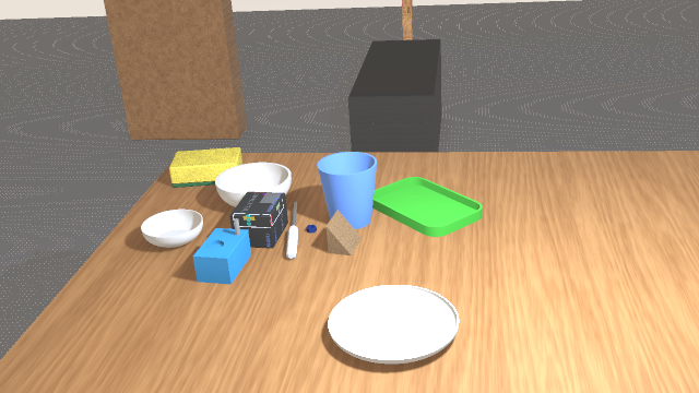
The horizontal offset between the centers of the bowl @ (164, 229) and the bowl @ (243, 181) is 15.2 cm.
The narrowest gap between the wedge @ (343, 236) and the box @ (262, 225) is 7.9 cm.
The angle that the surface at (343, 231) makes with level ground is 52°.
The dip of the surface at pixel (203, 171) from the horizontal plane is 88°.
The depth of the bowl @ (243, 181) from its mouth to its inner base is 4.0 cm.
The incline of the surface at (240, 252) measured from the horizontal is 90°.
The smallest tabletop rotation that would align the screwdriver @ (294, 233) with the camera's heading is 0°.
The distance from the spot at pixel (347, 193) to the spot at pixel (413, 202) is 13.7 cm.
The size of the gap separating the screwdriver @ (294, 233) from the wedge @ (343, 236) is 4.2 cm.
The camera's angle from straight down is 65°.
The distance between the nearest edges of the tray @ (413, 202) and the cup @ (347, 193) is 1.6 cm.
